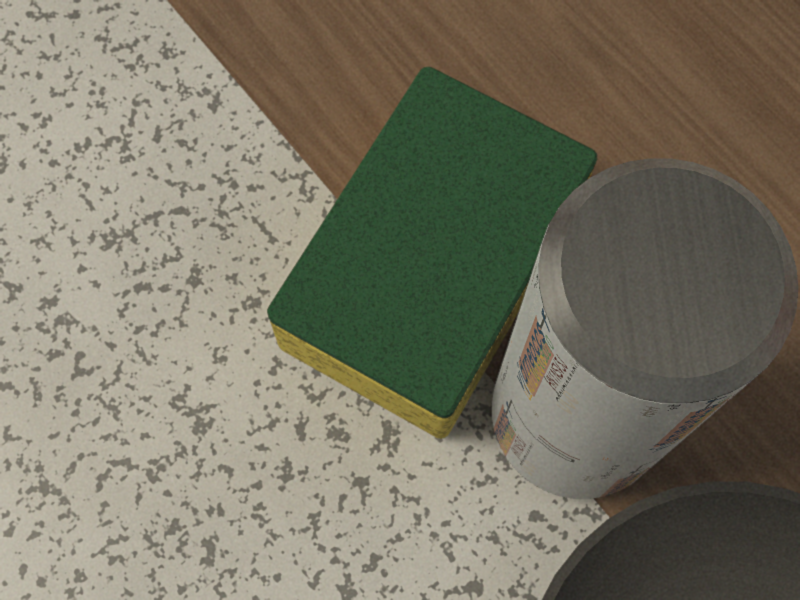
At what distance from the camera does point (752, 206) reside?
0.241m

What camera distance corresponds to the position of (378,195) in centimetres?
34.8

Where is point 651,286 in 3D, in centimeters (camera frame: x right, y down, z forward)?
(5.0, -0.3, 23.6)

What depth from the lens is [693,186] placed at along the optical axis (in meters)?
0.243

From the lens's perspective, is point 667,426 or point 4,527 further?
point 4,527

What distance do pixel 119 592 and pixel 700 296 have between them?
20.2cm

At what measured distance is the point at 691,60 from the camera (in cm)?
40.3

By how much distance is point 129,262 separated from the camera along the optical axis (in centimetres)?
38.0

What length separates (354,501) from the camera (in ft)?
1.169

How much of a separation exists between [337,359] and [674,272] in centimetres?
12.6

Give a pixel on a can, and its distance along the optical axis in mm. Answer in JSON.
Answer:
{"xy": [639, 323], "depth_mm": 233}

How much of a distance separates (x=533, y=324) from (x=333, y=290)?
0.321 feet

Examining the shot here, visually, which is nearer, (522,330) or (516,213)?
(522,330)

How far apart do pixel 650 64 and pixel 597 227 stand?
18.1 cm

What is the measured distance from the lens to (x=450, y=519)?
0.355m

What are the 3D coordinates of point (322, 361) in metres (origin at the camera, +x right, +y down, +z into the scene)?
(-0.023, 0.018, 0.350)

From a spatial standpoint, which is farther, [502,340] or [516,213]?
[502,340]

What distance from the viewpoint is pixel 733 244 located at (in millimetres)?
239
